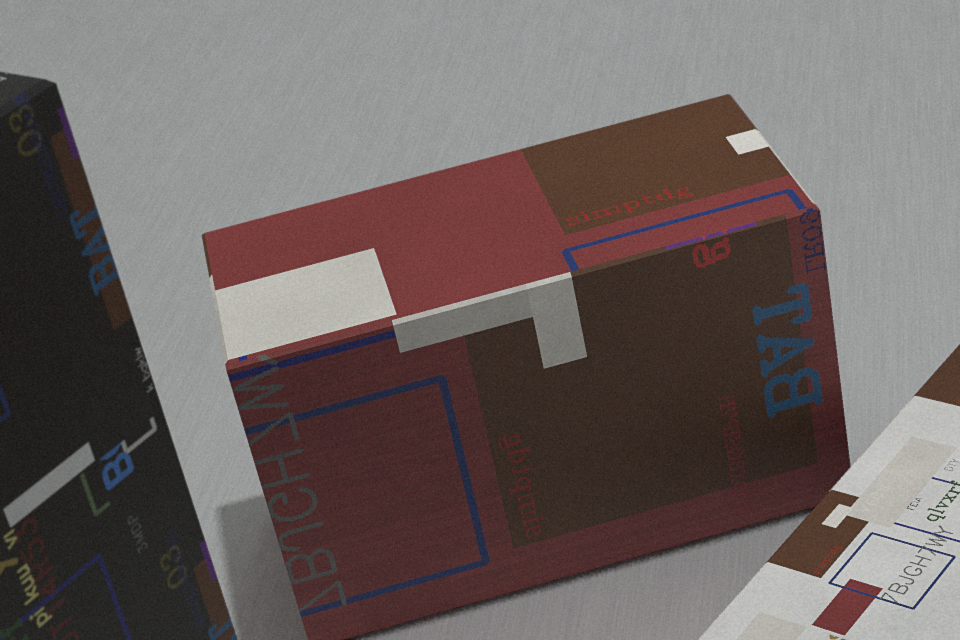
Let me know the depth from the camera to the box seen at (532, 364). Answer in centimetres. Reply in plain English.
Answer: The box seen at (532, 364) is at a depth of 42.9 cm.
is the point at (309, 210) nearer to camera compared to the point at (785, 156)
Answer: Yes.
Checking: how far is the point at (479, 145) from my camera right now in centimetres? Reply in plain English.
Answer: From the viewpoint of this photo, the point at (479, 145) is 64.8 cm away.
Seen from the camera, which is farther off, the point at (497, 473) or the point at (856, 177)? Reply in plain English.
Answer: In terms of distance to the camera, between the point at (497, 473) and the point at (856, 177) the larger belongs to the point at (856, 177).
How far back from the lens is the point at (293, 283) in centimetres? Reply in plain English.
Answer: Measured from the camera, the point at (293, 283) is 43.9 cm away.
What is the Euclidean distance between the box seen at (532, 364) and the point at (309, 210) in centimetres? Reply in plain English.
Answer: The distance from the box seen at (532, 364) to the point at (309, 210) is 7.0 cm.
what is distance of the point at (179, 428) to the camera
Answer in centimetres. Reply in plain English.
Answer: The point at (179, 428) lies at roughly 54.1 cm from the camera.
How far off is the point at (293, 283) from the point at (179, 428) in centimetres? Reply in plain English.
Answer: The 3D distance between the point at (179, 428) and the point at (293, 283) comes to 11.5 cm.
